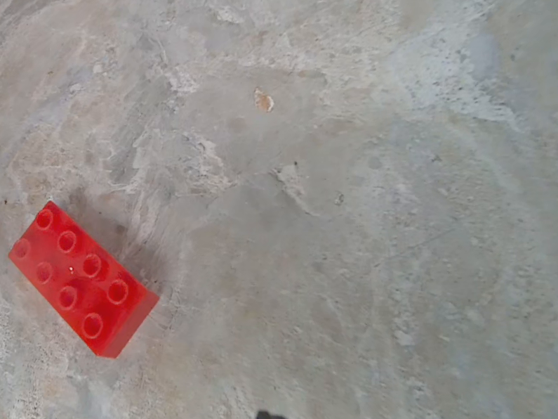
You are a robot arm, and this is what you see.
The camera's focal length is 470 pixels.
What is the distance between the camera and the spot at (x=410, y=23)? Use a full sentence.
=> Seen from the camera, the spot at (x=410, y=23) lies at a depth of 23.4 centimeters.
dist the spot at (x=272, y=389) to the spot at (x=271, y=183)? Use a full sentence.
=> The estimated distance from the spot at (x=271, y=183) to the spot at (x=272, y=389) is 7.7 centimeters.
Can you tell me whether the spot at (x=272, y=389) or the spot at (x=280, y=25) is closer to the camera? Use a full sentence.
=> Comparing the spot at (x=272, y=389) with the spot at (x=280, y=25), the nearer to the camera is the spot at (x=272, y=389).
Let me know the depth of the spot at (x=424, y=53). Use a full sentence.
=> Along the camera's viewing axis, the spot at (x=424, y=53) is 22.9 centimeters out.
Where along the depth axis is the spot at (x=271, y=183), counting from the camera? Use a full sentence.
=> The distance between the lens and the spot at (x=271, y=183) is 21.7 centimeters.
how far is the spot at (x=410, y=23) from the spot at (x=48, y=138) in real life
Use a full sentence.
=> A straight line from the spot at (x=48, y=138) to the spot at (x=410, y=23) would be 18.2 centimeters long.
